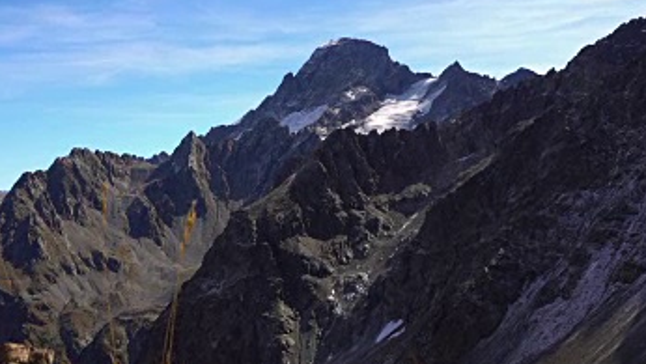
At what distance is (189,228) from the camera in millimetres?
3884

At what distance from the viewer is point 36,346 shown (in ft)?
20.6

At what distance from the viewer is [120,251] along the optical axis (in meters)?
5.45

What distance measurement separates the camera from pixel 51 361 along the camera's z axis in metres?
6.06
